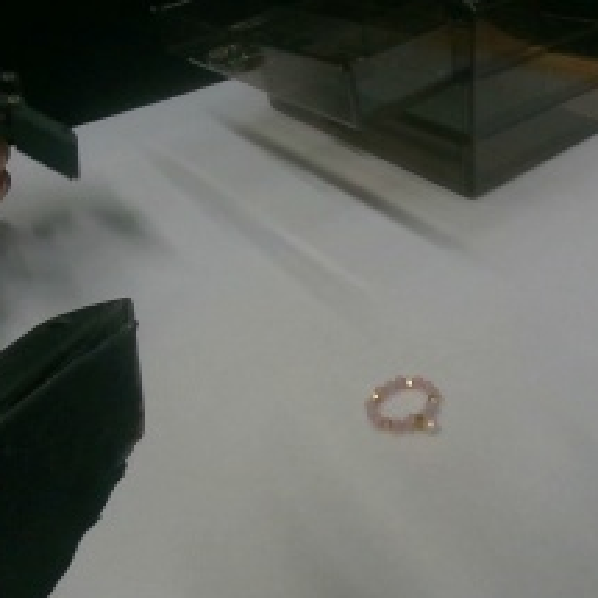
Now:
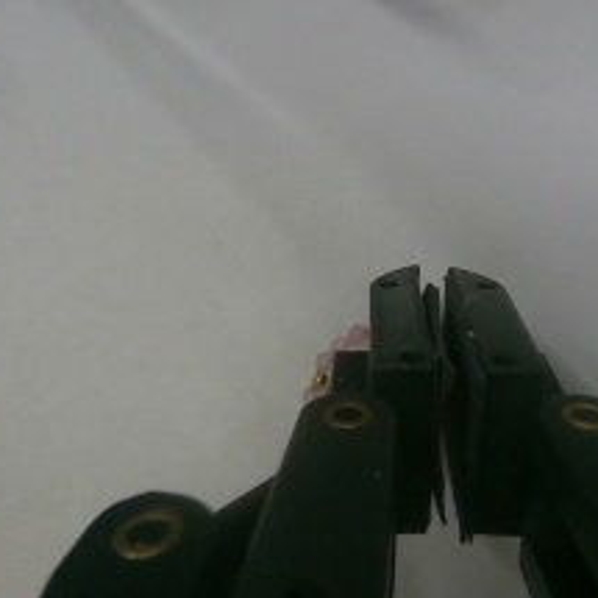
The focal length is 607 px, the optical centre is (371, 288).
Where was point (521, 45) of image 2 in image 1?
[492, 253]
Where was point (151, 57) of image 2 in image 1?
[289, 258]
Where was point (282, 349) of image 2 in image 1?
[361, 386]
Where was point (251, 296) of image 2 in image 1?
[344, 363]
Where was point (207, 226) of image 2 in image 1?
[320, 333]
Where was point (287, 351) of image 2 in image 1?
[364, 387]
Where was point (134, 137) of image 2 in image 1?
[280, 294]
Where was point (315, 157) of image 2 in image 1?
[379, 303]
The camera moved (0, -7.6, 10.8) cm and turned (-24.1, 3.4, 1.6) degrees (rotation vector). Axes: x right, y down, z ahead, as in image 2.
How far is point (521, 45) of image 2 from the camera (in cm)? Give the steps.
Match in image 1: (492, 253)
Lens distortion: small
Without the rotation = (492, 253) rotated by (24.1, -3.4, -1.6) degrees = (462, -28)
Disparity in y = -28 - 45 = -73 px
Pixels from centre = -28 - 288 = -316 px
Depth = (focal length * move down - pixels from centre * move ahead) / disparity = (607 * (-7.6) - (-316) * 10.8) / (-73) = (-4613.2 - (-3412.8)) / (-73) = -1200.4 / (-73) = 16.4 cm
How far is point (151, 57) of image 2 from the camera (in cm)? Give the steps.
Match in image 1: (289, 258)
Lens distortion: small
Without the rotation = (289, 258) rotated by (24.1, -3.4, -1.6) degrees = (234, -19)
Disparity in x = 234 - 151 = 83 px
Pixels from centre = 234 - 371 = -137 px
Depth = (focal length * move right - pixels from centre * move ahead) / disparity = (607 * 0 - (-137) * 10.8) / 83 = (0 - (-1479.6)) / 83 = 1479.6 / 83 = 17.8 cm
